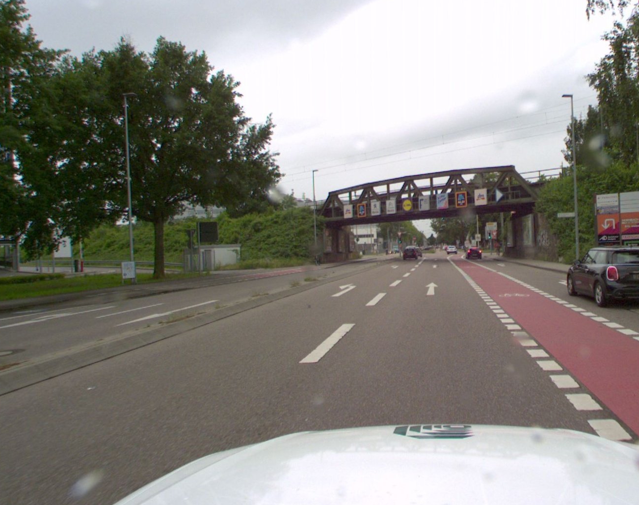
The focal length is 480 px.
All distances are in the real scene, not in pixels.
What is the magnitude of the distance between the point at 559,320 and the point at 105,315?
39.0 feet

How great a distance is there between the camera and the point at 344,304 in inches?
506

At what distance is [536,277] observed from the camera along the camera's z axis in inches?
772

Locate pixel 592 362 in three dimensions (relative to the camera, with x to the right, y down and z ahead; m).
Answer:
(3.38, 1.36, 5.35)

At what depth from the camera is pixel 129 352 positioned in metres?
8.04

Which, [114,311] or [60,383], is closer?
[60,383]

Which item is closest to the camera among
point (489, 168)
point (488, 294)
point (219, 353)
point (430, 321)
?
point (219, 353)

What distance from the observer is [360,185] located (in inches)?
2134

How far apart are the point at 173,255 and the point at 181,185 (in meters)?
39.2

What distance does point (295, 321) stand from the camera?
10.3 m

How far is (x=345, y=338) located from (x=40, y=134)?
2710cm

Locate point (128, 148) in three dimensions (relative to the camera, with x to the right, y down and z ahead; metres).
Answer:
(-10.51, -5.95, 30.61)

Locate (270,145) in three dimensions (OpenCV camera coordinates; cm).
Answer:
(-295, -712, 3347)

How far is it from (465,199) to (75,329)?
37.6m

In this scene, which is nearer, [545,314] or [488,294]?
[545,314]

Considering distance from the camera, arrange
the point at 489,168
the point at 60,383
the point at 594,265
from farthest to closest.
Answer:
the point at 489,168 → the point at 594,265 → the point at 60,383

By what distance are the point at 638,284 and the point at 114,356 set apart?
925 centimetres

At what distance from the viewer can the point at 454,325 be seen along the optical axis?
8.64m

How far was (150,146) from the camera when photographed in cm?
3481

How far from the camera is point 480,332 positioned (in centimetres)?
791

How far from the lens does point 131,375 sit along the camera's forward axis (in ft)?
21.6

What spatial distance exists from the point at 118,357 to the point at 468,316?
6.28 metres

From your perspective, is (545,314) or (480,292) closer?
(545,314)
